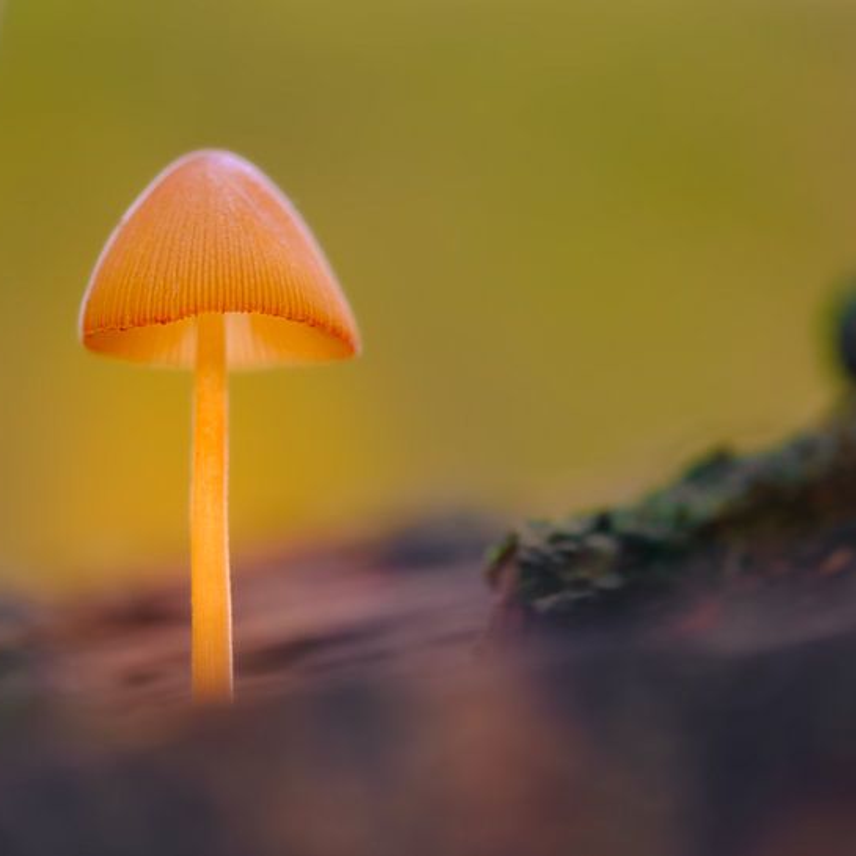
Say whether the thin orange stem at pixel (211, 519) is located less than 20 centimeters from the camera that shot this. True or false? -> True
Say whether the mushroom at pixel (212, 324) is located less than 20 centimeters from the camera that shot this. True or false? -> True
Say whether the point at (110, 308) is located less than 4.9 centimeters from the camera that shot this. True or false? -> False
